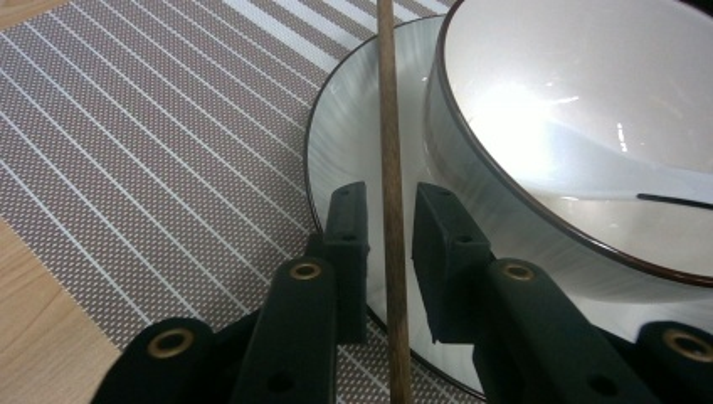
<question>Is pixel (216, 31) at less than 8.9 centimetres from the camera?</question>
<answer>Nope.</answer>
<question>Checking: how far is pixel (338, 122) from pixel (644, 26)? (in centimeters) Number only.</question>
<answer>11.5</answer>
<question>Tell me how far into the scene pixel (644, 26) sits, measured from the camera. (in centimeters) Number only.</question>
<answer>12.8</answer>
<question>Tell me the distance from the viewpoint to pixel (285, 140). (in centimeters) Number only.</question>
<answer>17.2</answer>
